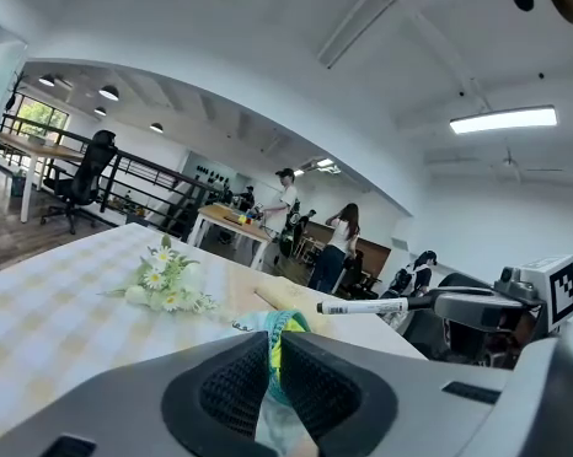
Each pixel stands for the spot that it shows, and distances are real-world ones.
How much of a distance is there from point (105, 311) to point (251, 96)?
2712 mm

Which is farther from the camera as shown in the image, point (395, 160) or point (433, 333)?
point (395, 160)

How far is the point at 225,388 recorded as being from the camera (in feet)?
0.19

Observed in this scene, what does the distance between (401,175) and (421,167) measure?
588mm

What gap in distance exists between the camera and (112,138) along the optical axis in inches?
53.69

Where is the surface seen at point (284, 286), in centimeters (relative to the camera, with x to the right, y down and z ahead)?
(-0.4, 18.5, 56.8)

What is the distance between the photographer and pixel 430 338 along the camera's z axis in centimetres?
77.7

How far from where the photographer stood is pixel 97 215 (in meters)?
1.62

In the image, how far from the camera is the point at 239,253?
3.53 m

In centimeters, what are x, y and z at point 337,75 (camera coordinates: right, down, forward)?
(79.8, -231.1, 237.2)

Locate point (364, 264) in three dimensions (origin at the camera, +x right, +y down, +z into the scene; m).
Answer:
(1.686, 0.761, 3.819)

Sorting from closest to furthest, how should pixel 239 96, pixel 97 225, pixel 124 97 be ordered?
pixel 97 225
pixel 239 96
pixel 124 97

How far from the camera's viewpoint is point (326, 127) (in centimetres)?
250.8

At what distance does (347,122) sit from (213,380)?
10.374 feet

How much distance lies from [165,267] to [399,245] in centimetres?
386.4

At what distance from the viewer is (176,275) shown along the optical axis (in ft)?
0.91

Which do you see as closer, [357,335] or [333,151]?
[357,335]

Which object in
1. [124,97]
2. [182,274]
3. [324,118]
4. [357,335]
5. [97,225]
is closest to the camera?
[182,274]

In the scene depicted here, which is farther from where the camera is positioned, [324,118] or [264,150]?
[264,150]

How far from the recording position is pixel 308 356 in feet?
0.25

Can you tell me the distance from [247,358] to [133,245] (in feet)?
1.76

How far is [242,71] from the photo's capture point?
2.05 m

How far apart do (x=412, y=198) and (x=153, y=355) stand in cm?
394.5
